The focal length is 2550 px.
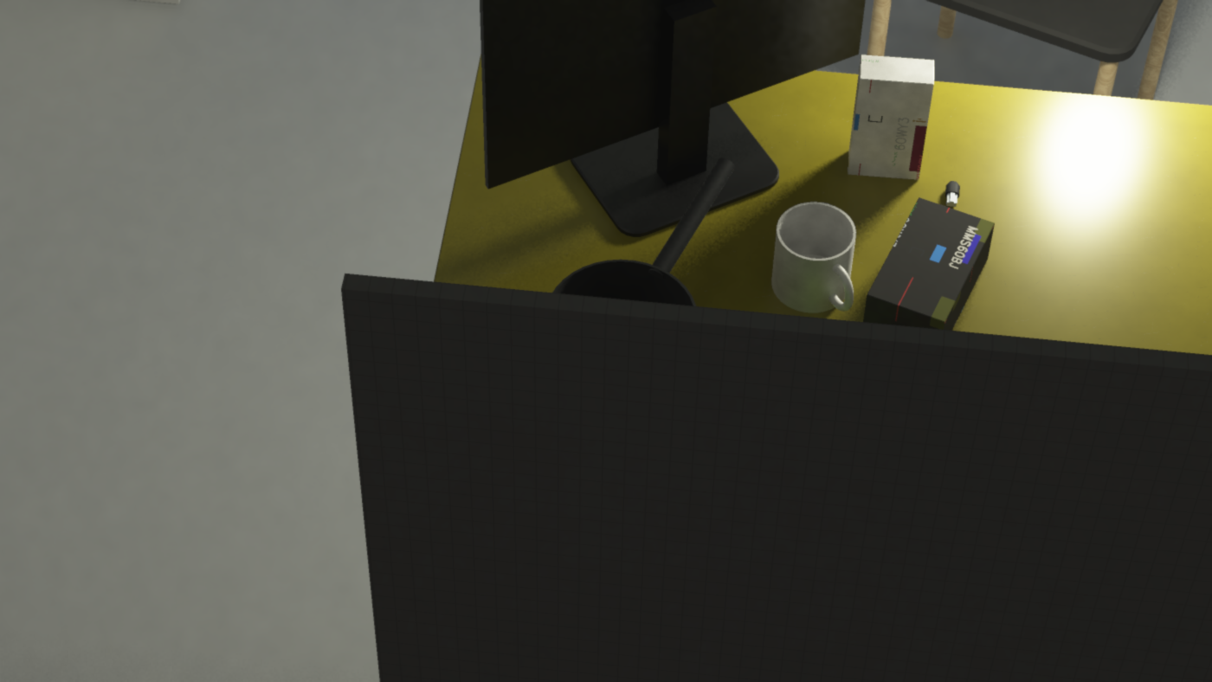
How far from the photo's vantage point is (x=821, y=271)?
9.594ft

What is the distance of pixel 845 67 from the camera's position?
4.560 meters

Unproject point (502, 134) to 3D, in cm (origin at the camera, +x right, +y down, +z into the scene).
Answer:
(-11.9, -23.7, 292.5)

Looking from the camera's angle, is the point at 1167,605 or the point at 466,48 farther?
the point at 466,48

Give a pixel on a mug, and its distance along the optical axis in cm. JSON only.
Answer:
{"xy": [814, 258], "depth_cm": 302.9}

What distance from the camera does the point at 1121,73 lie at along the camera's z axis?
4.561m

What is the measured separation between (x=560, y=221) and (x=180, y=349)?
48.67 inches

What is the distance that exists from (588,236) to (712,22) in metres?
0.308

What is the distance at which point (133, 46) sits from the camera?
4568mm

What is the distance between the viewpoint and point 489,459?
2.595 meters

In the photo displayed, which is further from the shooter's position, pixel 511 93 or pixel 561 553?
pixel 511 93

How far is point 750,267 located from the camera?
302.4 cm

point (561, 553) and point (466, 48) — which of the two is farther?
point (466, 48)

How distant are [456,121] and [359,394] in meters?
1.970

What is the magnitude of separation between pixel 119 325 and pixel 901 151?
157.8 cm

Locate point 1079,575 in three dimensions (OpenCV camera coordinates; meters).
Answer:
(0.488, 0.242, 2.634)

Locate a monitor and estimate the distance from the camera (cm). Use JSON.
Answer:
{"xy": [646, 92], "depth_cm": 299.4}

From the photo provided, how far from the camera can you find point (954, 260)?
2948mm

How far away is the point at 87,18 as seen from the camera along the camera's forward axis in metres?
4.612
